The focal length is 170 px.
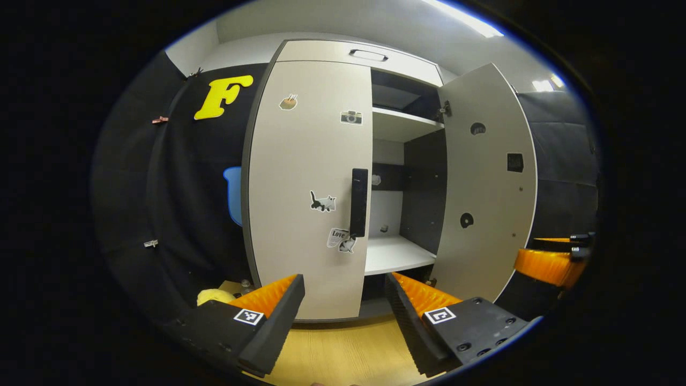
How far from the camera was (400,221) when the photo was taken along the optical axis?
2.348 ft

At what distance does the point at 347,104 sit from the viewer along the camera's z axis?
33.1 cm

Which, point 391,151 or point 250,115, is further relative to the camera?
point 391,151

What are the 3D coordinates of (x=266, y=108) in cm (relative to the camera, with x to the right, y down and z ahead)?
(-16.3, -21.3, 29.8)

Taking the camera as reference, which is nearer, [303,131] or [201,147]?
[303,131]

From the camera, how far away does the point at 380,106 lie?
624 millimetres

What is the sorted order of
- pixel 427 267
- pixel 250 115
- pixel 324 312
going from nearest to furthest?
pixel 250 115
pixel 324 312
pixel 427 267

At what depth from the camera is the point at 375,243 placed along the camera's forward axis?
63.0 centimetres

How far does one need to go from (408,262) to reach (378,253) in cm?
11.2

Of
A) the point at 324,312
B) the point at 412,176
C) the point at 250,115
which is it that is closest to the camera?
the point at 250,115

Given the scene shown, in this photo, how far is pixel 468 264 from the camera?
0.302m

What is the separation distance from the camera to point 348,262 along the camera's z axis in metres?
0.364

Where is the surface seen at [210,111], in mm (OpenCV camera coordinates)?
(-643, -468, 554)

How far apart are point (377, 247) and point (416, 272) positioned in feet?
0.604

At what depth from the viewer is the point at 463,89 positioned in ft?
0.894

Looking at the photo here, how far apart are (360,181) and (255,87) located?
806mm

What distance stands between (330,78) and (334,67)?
0.051m

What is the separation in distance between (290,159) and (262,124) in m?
0.109

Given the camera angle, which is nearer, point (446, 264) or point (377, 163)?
point (446, 264)

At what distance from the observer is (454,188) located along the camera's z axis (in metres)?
0.381

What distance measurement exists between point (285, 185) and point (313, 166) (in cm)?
6.8

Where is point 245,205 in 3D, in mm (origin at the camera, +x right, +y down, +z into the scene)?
(-198, 23, 311)

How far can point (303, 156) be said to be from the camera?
1.065ft
